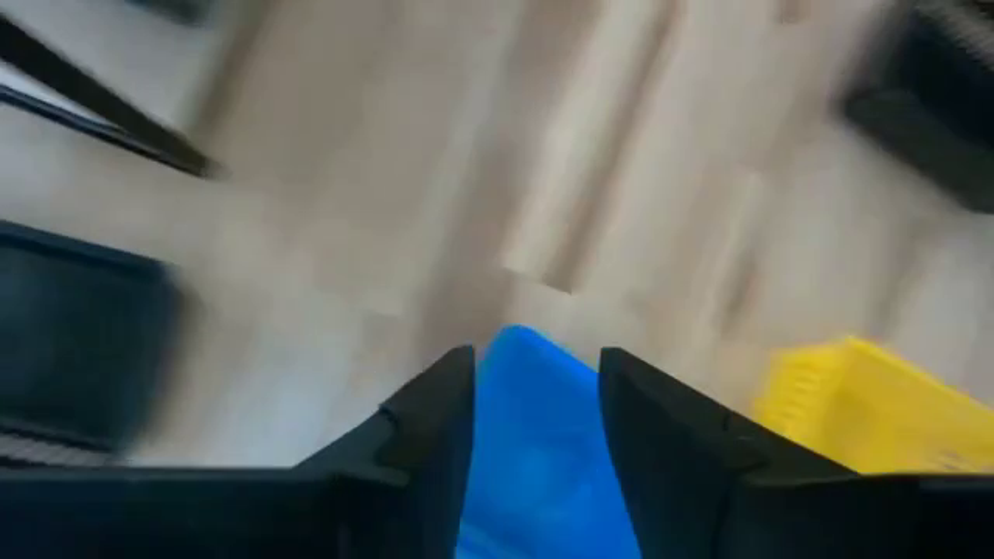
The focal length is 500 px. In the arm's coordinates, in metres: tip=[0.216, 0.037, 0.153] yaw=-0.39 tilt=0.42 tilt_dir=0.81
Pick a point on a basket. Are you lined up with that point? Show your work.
Basket: at (850, 401)
Spot straight below the gripper: (471, 331)
Gap right in the image ≈ 0.239 m
Gap up in the image ≈ -0.048 m
Image right, in the arm's axes = (cos(yaw), sin(yaw)) = (cos(-0.39), sin(-0.39)) = (0.925, -0.380)
Image up, in the arm's axes = (-sin(yaw), cos(yaw)) = (0.380, 0.925)
Move = gap right × image right + gap up × image up = 0.239 × (0.925, -0.380) + (-0.048) × (0.380, 0.925) = (0.203, -0.135) m
Goal = tip + move = (0.216, 0.037) + (0.203, -0.135) = (0.419, -0.098) m
Length of the move = √(0.203² + (-0.135)²) = 0.244 m
Lined up (within 0.02 m)? 0.244 ≥ 0.02, so no
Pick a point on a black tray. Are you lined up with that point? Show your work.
Black tray: at (87, 295)
Spot straight below the gripper: (471, 331)
Gap right in the image ≈ -0.191 m
Gap up in the image ≈ 0.021 m
Image right, in the arm's axes = (cos(yaw), sin(yaw)) = (cos(-0.39), sin(-0.39)) = (0.925, -0.380)
Image up, in the arm's axes = (-sin(yaw), cos(yaw)) = (0.380, 0.925)
Move = gap right × image right + gap up × image up = -0.191 × (0.925, -0.380) + 0.021 × (0.380, 0.925) = (-0.169, 0.092) m
Goal = tip + move = (0.216, 0.037) + (-0.169, 0.092) = (0.047, 0.129) m
Length of the move = √((-0.169)² + 0.092²) = 0.192 m
Lined up (within 0.02 m)? 0.192 ≥ 0.02, so no
